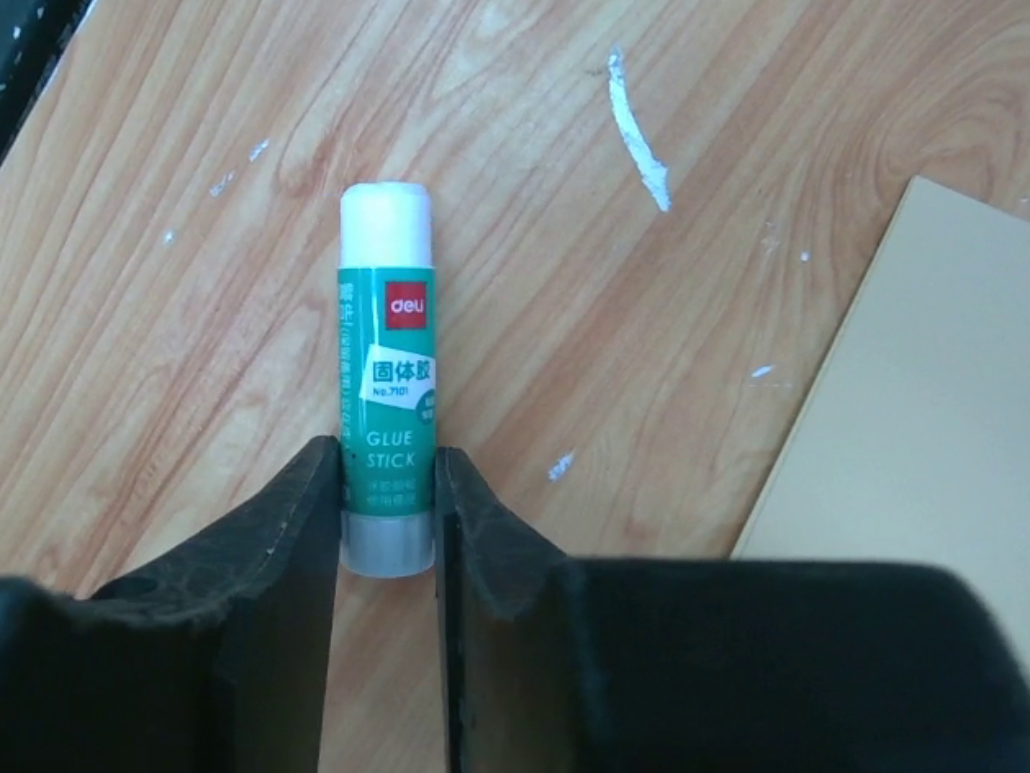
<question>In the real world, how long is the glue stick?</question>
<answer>About 7.5 cm</answer>
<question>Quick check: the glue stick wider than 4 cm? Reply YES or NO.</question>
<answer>NO</answer>
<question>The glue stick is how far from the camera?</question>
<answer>About 13.0 cm</answer>
